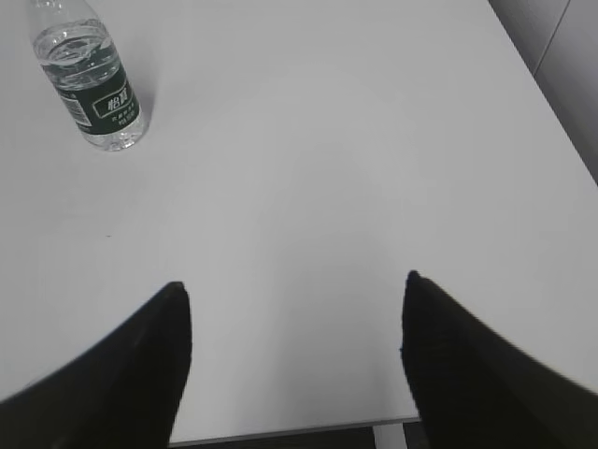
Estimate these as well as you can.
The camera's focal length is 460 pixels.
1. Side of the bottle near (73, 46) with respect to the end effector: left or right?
left
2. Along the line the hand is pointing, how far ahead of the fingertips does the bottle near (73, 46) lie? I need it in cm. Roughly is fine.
29
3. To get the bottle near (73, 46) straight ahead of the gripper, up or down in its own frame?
up
